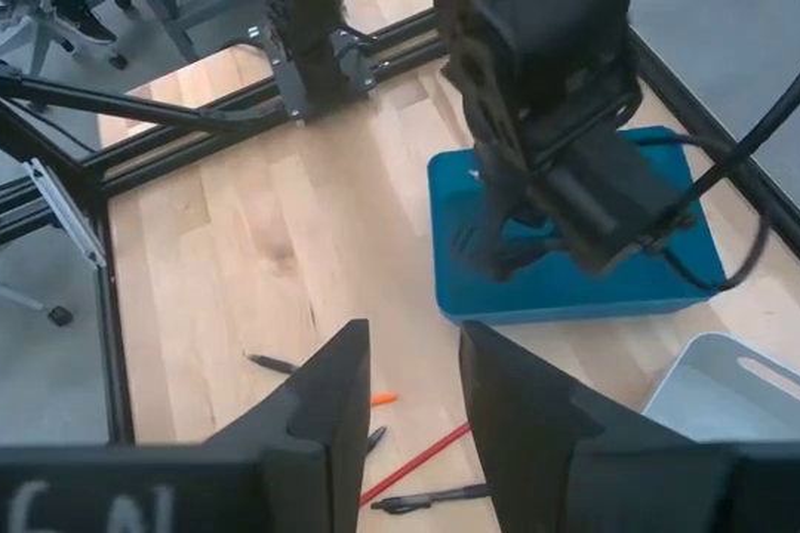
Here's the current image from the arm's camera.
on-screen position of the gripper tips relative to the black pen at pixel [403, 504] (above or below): above
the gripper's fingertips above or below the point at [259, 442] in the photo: above
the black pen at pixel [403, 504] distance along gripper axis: 25.2 centimeters
